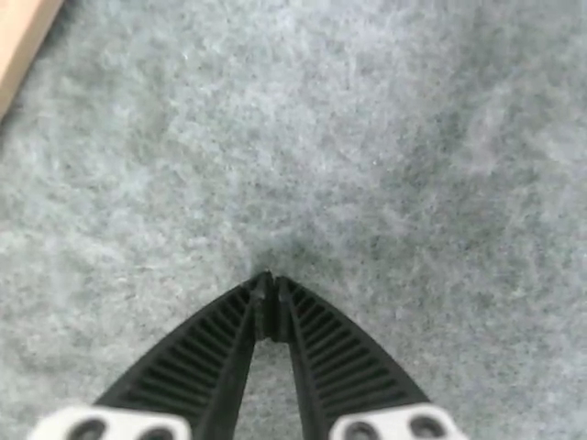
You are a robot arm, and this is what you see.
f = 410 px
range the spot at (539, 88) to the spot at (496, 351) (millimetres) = 81
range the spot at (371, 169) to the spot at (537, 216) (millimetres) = 54
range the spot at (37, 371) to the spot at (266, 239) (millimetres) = 75
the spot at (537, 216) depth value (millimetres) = 127
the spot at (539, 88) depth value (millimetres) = 123
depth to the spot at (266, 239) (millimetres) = 119
